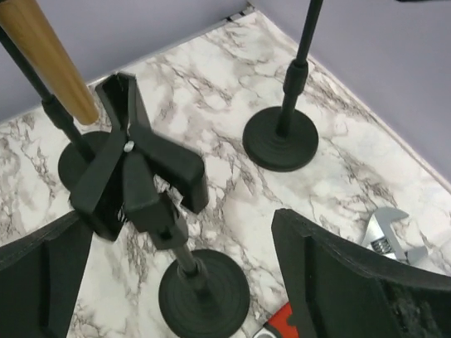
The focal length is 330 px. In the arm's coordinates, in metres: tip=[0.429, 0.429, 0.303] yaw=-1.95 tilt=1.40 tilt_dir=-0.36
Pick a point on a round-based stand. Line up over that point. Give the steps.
Round-based stand: pixel (206, 319)
Where the gripper would land: (182, 217)
Offset right in the picture: about 0.001 m
Offset up in the picture: about -0.016 m
Picture right, in the arm's axes = (cos(yaw), sin(yaw)) = (cos(-1.95), sin(-1.95)) = (-0.370, -0.929)
Picture up, in the arm's axes = (-sin(yaw), cos(yaw)) = (0.929, -0.370)
Move = offset right * picture right + offset up * picture up = 0.001 * (-0.370, -0.929) + (-0.016) * (0.929, -0.370) = (-0.015, 0.005) m
New position = tip + move = (0.429, 0.429) + (-0.015, 0.005) = (0.414, 0.434) m
Length of the move = sqrt((-0.015)^2 + 0.005^2) = 0.016 m
Lined up to begin with (within 0.02 m)? 0.016 < 0.02, so yes
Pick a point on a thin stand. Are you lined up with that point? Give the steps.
Thin stand: pixel (280, 135)
Where the gripper would land: (182, 217)
Offset right in the picture: about 0.113 m
Offset up in the picture: about 0.225 m
Picture right, in the arm's axes = (cos(yaw), sin(yaw)) = (cos(-1.95), sin(-1.95)) = (-0.370, -0.929)
Picture up, in the arm's axes = (-sin(yaw), cos(yaw)) = (0.929, -0.370)
Move = offset right * picture right + offset up * picture up = 0.113 * (-0.370, -0.929) + 0.225 * (0.929, -0.370) = (0.167, -0.188) m
New position = tip + move = (0.429, 0.429) + (0.167, -0.188) = (0.596, 0.241) m
Length of the move = sqrt(0.167^2 + (-0.188)^2) = 0.251 m
Lined up (within 0.02 m)? 0.251 >= 0.02, so no
